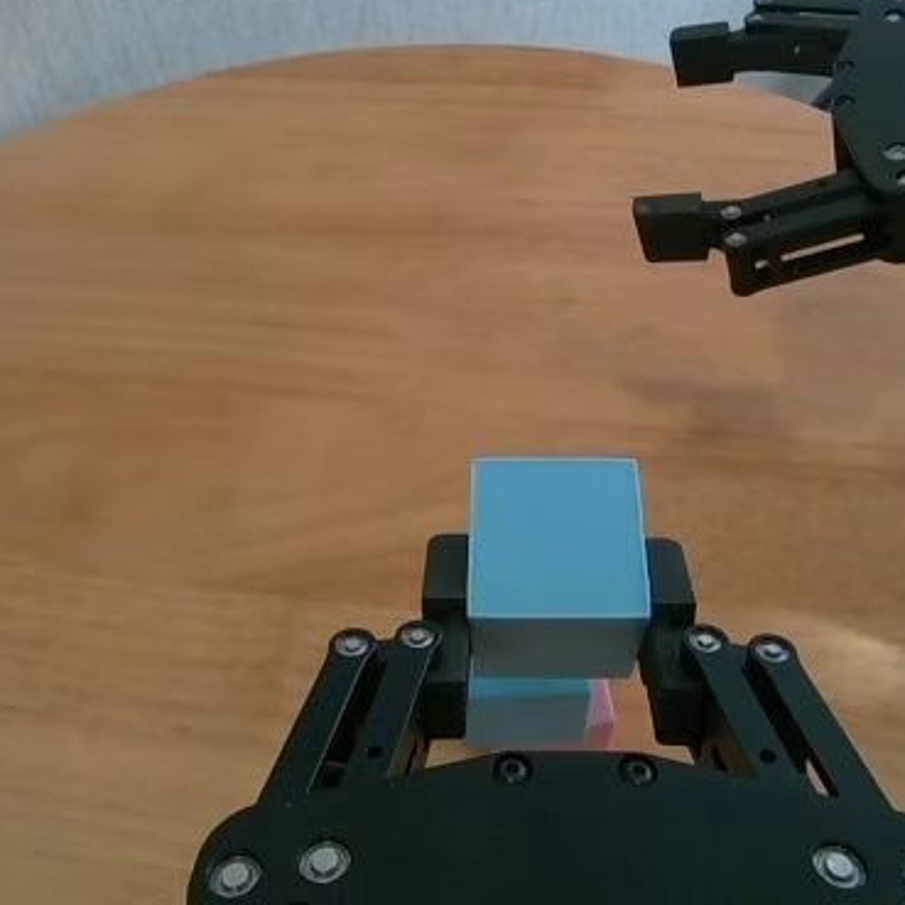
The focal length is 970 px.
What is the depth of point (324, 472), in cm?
31.8
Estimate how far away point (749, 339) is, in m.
0.350
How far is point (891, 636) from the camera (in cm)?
27.2
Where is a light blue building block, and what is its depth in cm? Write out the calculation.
Pixel: (557, 555)
Edge pixels: (557, 459), (557, 675)
Apparent size = 675 - 459 = 216 px
True size ≈ 3.7 cm
Depth = focal length · true size / apparent size = 970 · 3.7 / 216 = 16.6 cm
